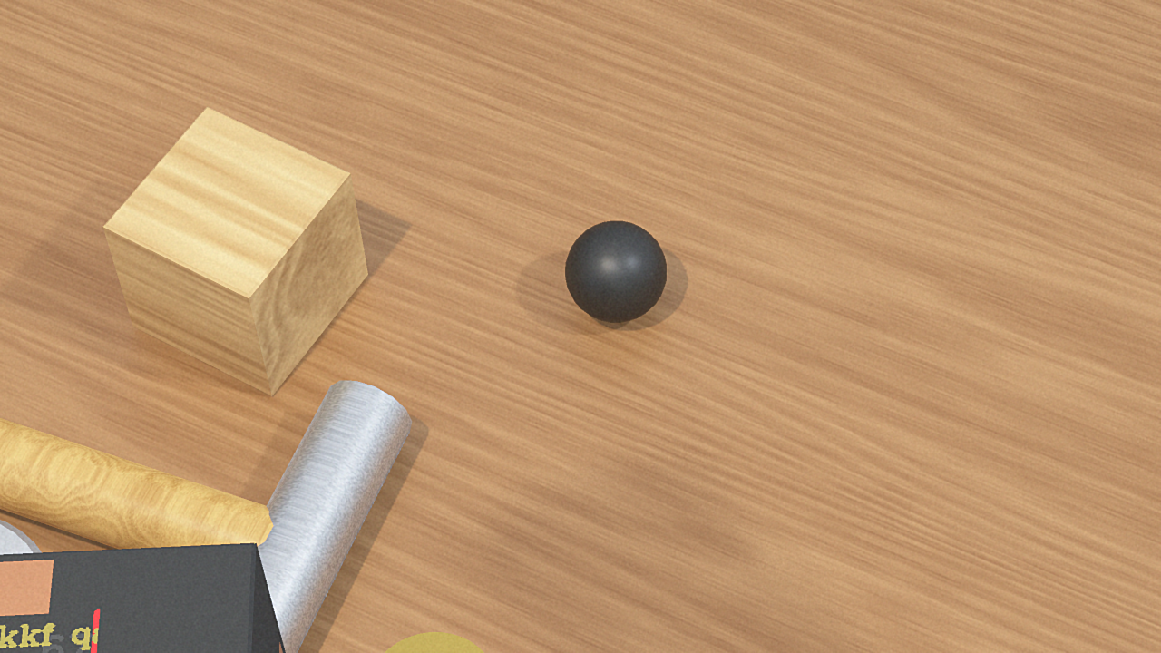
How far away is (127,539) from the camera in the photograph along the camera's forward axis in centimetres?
77.7

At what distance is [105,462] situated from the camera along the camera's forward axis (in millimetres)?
784

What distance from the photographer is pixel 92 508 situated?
30.60 inches

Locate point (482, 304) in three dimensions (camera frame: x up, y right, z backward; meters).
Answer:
(0.007, -0.030, -0.840)

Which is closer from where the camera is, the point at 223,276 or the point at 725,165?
the point at 223,276

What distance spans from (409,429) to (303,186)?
0.078 metres

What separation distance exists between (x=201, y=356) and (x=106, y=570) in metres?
0.259

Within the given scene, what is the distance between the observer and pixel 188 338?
824mm

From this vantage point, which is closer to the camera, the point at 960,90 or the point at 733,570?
the point at 733,570

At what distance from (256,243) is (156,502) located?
0.264 ft

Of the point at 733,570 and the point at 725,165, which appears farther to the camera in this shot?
the point at 725,165

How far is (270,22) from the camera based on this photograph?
2.986 feet

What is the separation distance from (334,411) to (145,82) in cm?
16.6

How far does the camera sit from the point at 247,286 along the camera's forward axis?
78.3 centimetres

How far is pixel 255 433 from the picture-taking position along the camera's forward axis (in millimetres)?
816

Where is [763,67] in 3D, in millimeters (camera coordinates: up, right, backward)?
(84, 60, -891)

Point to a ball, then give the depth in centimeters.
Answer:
(616, 271), 81.1 centimeters

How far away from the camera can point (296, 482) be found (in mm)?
776
